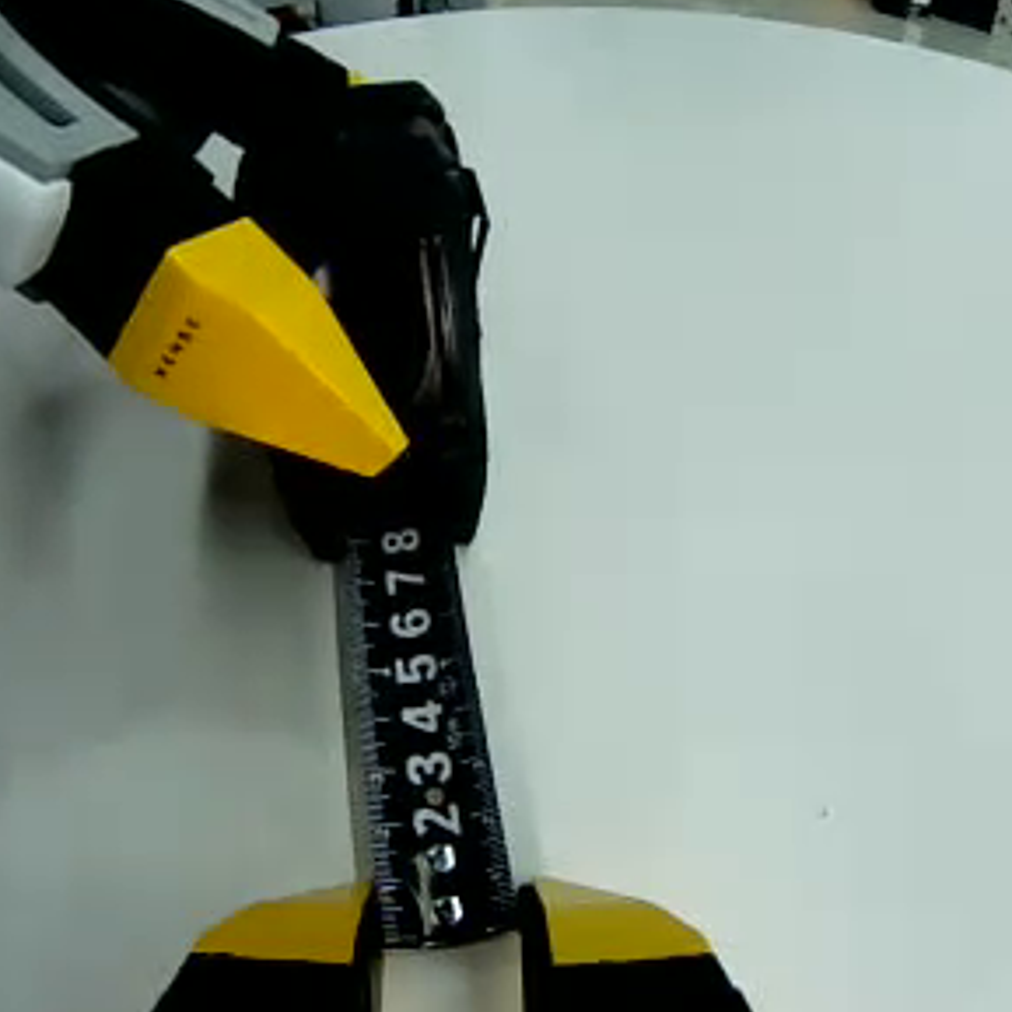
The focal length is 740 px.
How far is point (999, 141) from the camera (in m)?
0.303
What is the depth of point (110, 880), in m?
0.128
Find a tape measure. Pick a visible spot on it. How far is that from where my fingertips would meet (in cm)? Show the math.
Where the fingertips would meet: at (453, 877), depth ~ 12.5 cm
Tape measure: at (421, 779), depth ~ 12.1 cm
Ahead = object depth - fingertip depth = 12.1 - 12.5 = -0.4 cm
Right of the fingertips ~ -0.6 cm
Down from the fingertips ~ -2.1 cm
Straight-line distance = sqrt(ahead**2 + right**2 + down**2) = sqrt((-0.4)**2 + (-0.6)**2 + (-2.1)**2) = 2.2 cm
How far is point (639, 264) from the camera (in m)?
0.223
